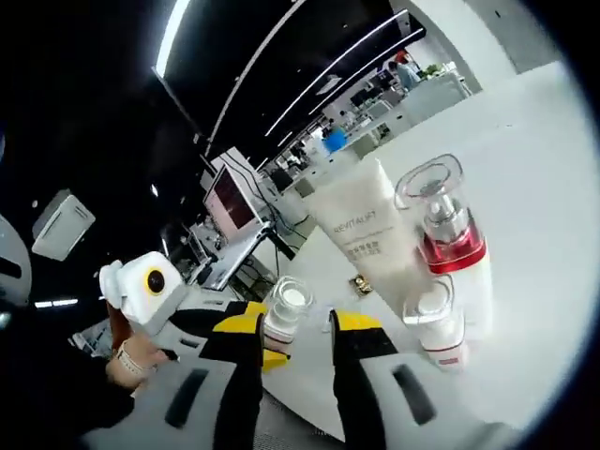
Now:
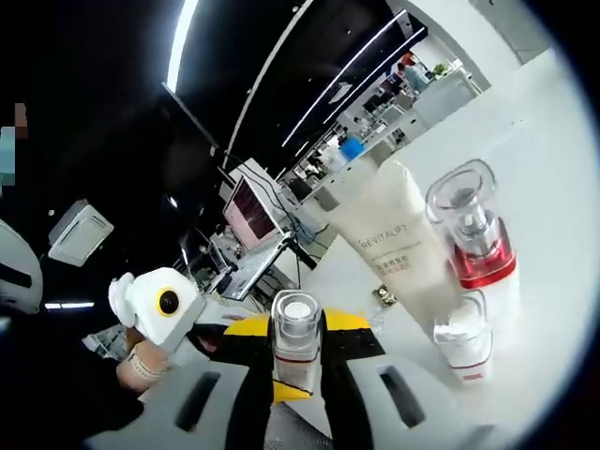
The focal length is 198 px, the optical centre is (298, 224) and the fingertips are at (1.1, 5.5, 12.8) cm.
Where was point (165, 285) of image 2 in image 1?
[153, 264]
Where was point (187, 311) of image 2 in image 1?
[171, 295]
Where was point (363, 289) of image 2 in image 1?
[340, 278]
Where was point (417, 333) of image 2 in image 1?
[391, 317]
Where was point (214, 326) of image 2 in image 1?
[197, 311]
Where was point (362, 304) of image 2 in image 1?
[339, 293]
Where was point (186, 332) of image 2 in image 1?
[169, 315]
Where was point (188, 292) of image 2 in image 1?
[173, 275]
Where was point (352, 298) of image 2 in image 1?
[329, 287]
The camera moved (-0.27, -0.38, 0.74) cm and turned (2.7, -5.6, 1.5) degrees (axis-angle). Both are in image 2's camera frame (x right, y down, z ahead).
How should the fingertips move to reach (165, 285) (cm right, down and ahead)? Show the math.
In image 1: (153, 264)
Lens distortion: too large to triangulate
Depth by eye ≈ 13.6 cm
Right of the camera ≈ -11.4 cm
Down from the camera ≈ 5.3 cm
From the fingertips = (right, down, depth) - fingertips = (-11.4, 5.3, 13.6) - (1.1, 5.5, 12.8) = (-12.5, -0.2, 0.8) cm
Would the fingertips close on that exact spot? no
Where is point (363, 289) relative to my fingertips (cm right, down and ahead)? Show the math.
In image 1: (340, 278)
Lens distortion: small
Corrected for the turn = (340, 278) rotated by (-2.7, 5.6, -1.5) degrees = (363, 288)
Parallax in y = 288 - 289 = -1 px, too small to triangulate
Depth by eye ≈ 33.7 cm
Right of the camera ≈ 12.0 cm
Down from the camera ≈ 12.0 cm
From the fingertips = (right, down, depth) - fingertips = (12.0, 12.0, 33.7) - (1.1, 5.5, 12.8) = (10.9, 6.5, 20.9) cm
Would the fingertips close on that exact spot? no
